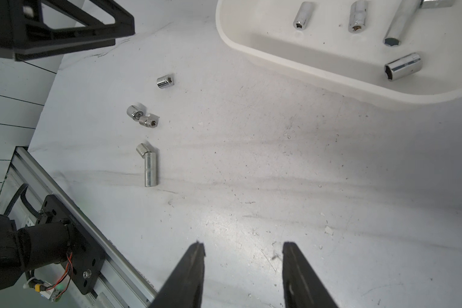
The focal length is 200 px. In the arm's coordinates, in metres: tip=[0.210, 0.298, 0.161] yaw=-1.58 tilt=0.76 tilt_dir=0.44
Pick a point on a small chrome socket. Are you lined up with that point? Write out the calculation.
Small chrome socket: pixel (308, 6)
Where the gripper would land if it went straight down: (295, 213)
Error right in the image ≈ 0.029 m
Error up in the image ≈ 0.233 m
Image right, in the arm's axes = (cos(yaw), sin(yaw)) = (cos(-1.58), sin(-1.58)) = (-0.009, -1.000)
Image up, in the arm's axes = (-sin(yaw), cos(yaw)) = (1.000, -0.009)
Move = error right × image right + error up × image up = 0.029 × (-0.009, -1.000) + 0.233 × (1.000, -0.009) = (0.233, -0.031) m
Goal = tip + move = (0.210, 0.298) + (0.233, -0.031) = (0.443, 0.267) m
Length of the move = √(0.233² + (-0.031)²) = 0.235 m
Lined up (within 0.02 m)? 0.235 ≥ 0.02, so no
